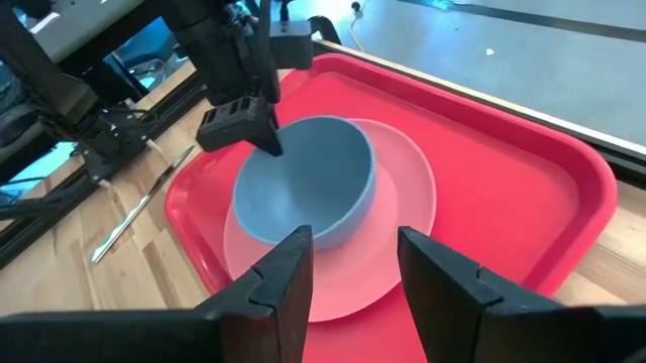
<question>Could you estimate how far the bowl at (302, 187) is from the fingertips of the gripper?</question>
<answer>Around 27.0 centimetres, I'd say.</answer>
<question>Please say whether the tray at (525, 192) lies to the right of the robot's hand.</question>
<answer>yes</answer>
<question>how far forward must the claw go to be level with the tray at (525, 192)</question>
<answer>About 19.4 centimetres, forward only.</answer>
